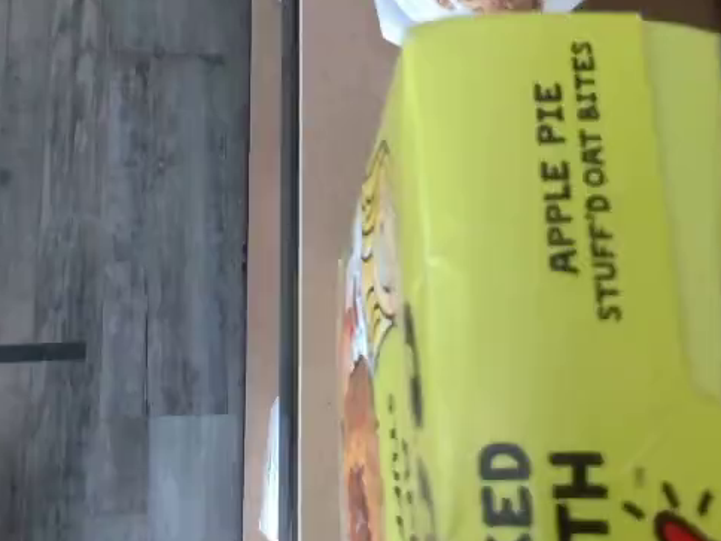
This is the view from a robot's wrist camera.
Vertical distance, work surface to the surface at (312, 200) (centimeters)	0
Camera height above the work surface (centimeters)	27
